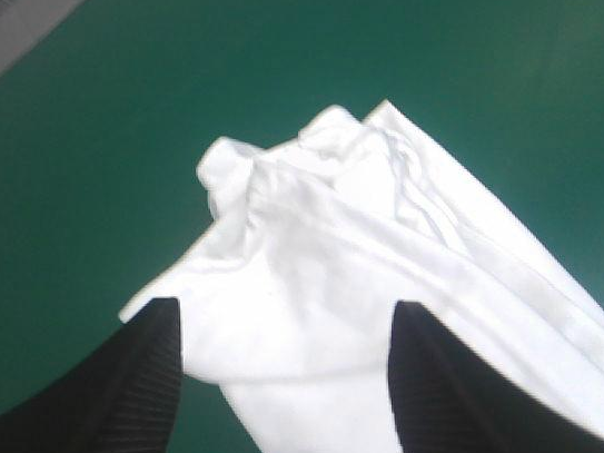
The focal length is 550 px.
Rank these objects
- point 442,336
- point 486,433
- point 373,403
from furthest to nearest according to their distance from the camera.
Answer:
point 373,403 → point 442,336 → point 486,433

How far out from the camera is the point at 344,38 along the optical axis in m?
0.381

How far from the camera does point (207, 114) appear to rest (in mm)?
409

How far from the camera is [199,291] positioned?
35.4 centimetres

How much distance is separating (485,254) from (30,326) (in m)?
0.325

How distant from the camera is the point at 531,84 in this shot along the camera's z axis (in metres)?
0.314

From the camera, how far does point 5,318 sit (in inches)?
16.67

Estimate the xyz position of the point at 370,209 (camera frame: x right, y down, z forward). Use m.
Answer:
(0.040, -0.010, 0.324)

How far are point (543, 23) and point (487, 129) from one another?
0.074 m

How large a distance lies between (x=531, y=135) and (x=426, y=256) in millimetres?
87

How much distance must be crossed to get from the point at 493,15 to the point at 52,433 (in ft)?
1.137

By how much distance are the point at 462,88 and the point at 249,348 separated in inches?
7.84

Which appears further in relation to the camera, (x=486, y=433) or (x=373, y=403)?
(x=373, y=403)

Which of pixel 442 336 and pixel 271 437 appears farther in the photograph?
pixel 271 437

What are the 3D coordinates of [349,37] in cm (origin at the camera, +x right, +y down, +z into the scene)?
(3.3, -13.2, 38.0)

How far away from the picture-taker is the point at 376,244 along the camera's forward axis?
31.5cm

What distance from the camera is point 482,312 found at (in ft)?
0.926

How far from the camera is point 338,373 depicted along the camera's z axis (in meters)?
0.300

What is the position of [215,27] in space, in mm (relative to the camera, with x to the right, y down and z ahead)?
(-70, -162, 437)

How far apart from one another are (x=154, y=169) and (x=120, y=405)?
34.8 cm

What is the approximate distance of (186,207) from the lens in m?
0.386

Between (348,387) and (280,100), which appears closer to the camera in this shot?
(348,387)

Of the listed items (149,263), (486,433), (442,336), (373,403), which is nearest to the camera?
(486,433)
